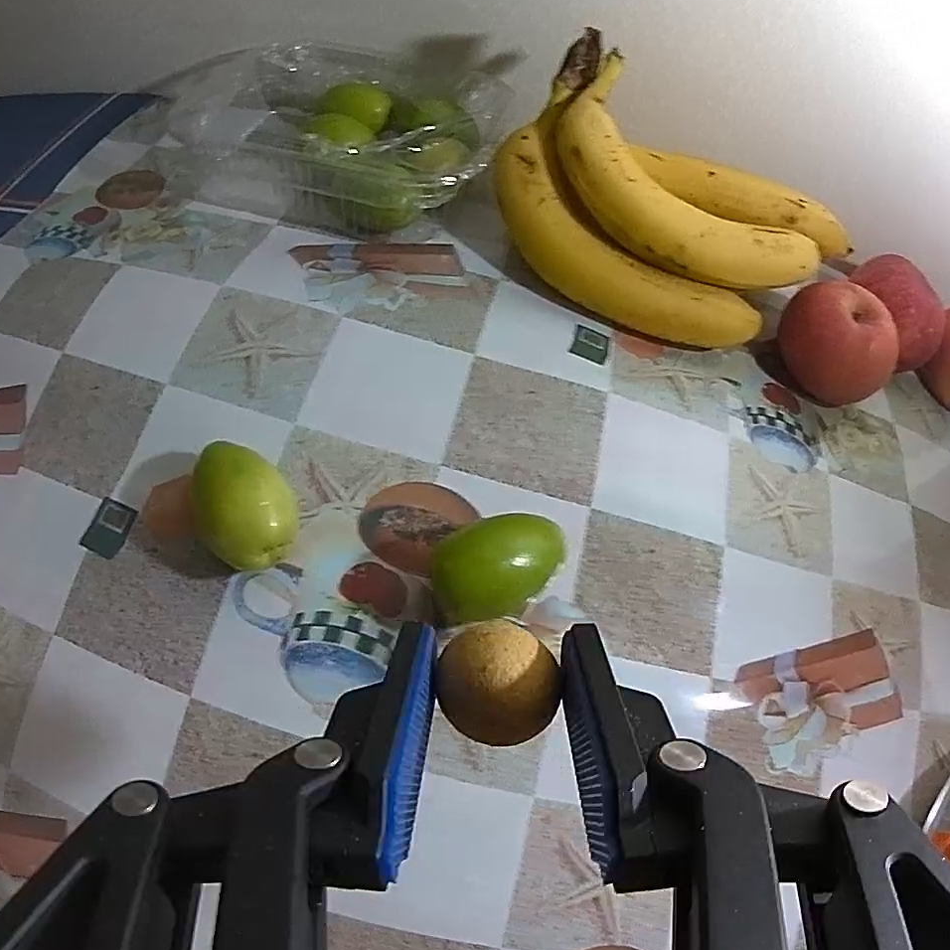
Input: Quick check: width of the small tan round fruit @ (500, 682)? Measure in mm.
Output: 25 millimetres
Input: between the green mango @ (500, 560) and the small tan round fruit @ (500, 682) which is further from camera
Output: the green mango
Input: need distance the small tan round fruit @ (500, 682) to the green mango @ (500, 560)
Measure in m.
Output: 0.102 metres
